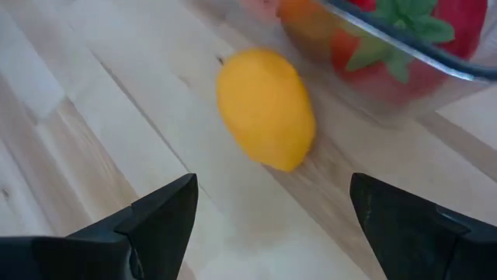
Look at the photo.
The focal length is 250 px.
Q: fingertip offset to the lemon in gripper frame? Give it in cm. left: 0.3 cm, then up: 2.7 cm, then forward: 3.6 cm
